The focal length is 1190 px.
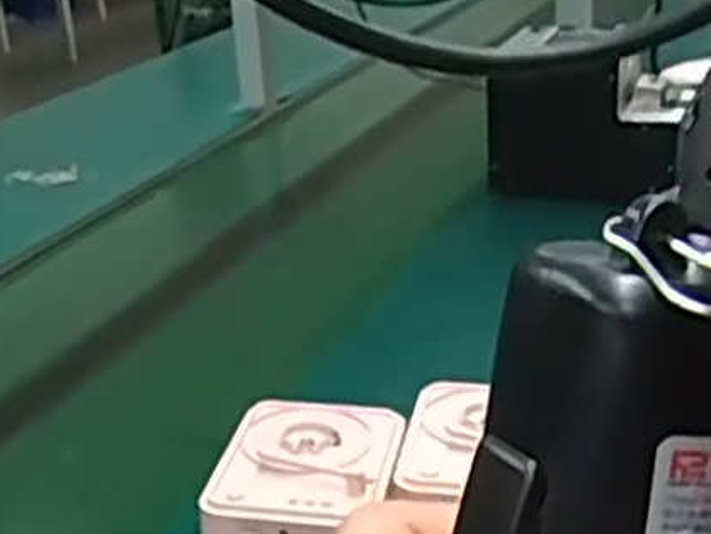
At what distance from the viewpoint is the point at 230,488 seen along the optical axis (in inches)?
24.57

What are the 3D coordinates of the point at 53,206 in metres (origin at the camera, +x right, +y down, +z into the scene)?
(-0.352, -0.071, 1.367)

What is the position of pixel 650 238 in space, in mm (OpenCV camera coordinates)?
(38, -3, 157)

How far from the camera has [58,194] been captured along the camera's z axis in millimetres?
1386

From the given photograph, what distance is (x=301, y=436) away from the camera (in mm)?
677

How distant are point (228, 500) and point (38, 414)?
0.325 meters

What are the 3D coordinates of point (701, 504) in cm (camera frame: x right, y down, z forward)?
(4.3, 3.0, 15.0)

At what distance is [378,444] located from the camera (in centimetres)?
68.0

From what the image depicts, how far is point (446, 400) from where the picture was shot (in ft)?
2.308

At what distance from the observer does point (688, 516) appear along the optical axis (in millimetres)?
150

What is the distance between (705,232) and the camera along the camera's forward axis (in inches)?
6.29

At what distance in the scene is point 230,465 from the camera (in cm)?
64.4

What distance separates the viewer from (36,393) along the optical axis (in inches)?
36.52
